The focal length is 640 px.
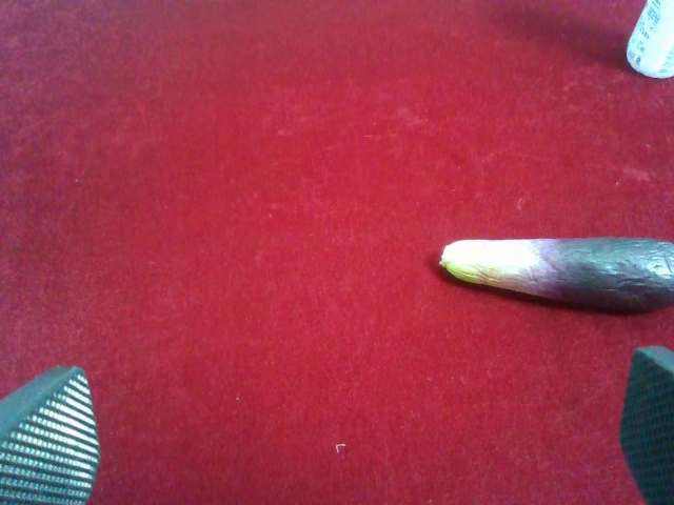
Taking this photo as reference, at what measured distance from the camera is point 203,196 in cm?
46.1

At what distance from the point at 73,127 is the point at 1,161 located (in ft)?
0.185

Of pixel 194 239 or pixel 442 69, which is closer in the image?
pixel 194 239

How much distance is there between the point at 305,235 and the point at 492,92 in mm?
210

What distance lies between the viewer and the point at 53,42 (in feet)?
1.810

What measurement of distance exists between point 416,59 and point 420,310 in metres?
0.246

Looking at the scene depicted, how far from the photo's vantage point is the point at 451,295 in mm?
419

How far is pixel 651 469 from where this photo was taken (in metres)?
0.111

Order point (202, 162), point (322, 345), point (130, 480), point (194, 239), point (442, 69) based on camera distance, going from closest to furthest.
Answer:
point (130, 480) → point (322, 345) → point (194, 239) → point (202, 162) → point (442, 69)

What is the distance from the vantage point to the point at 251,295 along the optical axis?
41.6 cm

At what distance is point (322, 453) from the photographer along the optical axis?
1.182 feet

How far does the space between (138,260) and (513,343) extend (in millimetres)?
249

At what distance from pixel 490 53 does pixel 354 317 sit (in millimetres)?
287

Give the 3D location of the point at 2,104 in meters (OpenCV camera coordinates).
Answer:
(-0.265, -0.117, 0.509)

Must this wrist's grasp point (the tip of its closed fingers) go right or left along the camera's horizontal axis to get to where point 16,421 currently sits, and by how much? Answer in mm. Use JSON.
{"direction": "left", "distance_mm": 51}

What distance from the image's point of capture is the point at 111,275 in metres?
0.422

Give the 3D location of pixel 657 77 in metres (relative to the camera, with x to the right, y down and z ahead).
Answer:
(0.266, -0.148, 0.543)

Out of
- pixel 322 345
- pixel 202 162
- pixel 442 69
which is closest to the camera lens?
pixel 322 345

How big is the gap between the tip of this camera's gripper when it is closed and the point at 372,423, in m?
0.261

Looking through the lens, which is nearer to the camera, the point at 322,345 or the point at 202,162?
the point at 322,345

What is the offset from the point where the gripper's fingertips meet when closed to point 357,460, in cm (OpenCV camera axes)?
(0.6, 8.7, 23.9)

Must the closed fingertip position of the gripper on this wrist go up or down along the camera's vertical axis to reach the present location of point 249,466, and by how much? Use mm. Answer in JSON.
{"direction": "down", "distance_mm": 89}

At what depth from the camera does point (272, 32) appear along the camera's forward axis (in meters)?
0.566

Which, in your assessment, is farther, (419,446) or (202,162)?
(202,162)

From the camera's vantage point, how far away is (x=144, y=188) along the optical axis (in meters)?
0.463

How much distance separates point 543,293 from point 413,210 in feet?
0.355

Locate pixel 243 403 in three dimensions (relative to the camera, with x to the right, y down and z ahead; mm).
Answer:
(-56, 87, 375)
